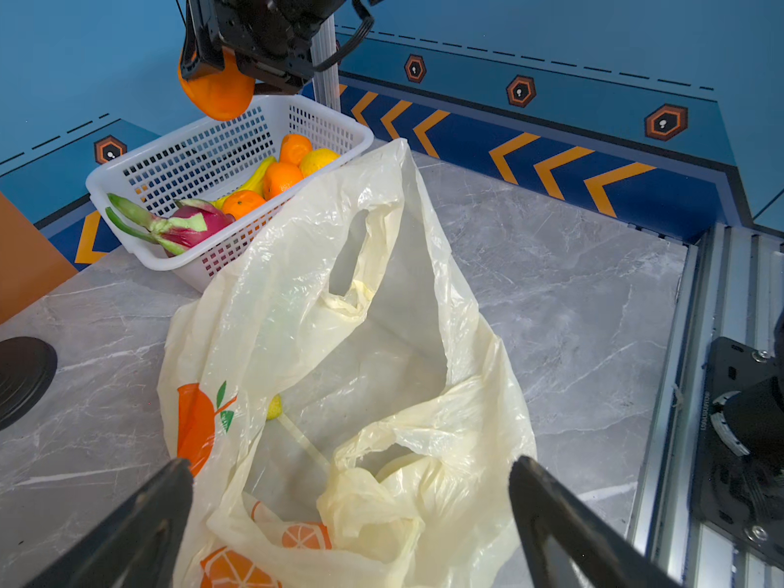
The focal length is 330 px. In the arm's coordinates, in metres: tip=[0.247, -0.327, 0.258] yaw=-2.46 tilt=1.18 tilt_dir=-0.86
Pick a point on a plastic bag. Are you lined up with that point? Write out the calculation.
Plastic bag: at (290, 284)
Spot straight below the gripper: (361, 543)
Error right in the picture ≈ -0.047 m
Error up in the picture ≈ 0.134 m
Picture right, in the arm's axes = (cos(yaw), sin(yaw)) = (cos(-2.46), sin(-2.46)) = (-0.777, -0.630)
Picture up, in the arm's axes = (-sin(yaw), cos(yaw)) = (0.630, -0.777)
Move = error right × picture right + error up × picture up = -0.047 × (-0.777, -0.630) + 0.134 × (0.630, -0.777) = (0.121, -0.075) m
Goal = tip + move = (0.247, -0.327) + (0.121, -0.075) = (0.368, -0.402) m
Length of the move = √(0.121² + (-0.075)²) = 0.142 m
Lined up (within 0.02 m)? 0.142 ≥ 0.02, so no
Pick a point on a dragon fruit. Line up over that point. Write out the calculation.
Dragon fruit: at (193, 224)
Spot straight below the gripper: (361, 543)
Error right in the picture ≈ -0.185 m
Error up in the picture ≈ 0.278 m
Picture right, in the arm's axes = (cos(yaw), sin(yaw)) = (cos(-2.46), sin(-2.46)) = (-0.777, -0.630)
Picture up, in the arm's axes = (-sin(yaw), cos(yaw)) = (0.630, -0.777)
Move = error right × picture right + error up × picture up = -0.185 × (-0.777, -0.630) + 0.278 × (0.630, -0.777) = (0.319, -0.099) m
Goal = tip + move = (0.247, -0.327) + (0.319, -0.099) = (0.566, -0.426) m
Length of the move = √(0.319² + (-0.099)²) = 0.334 m
Lined up before moving (within 0.02 m)? 0.334 ≥ 0.02, so no
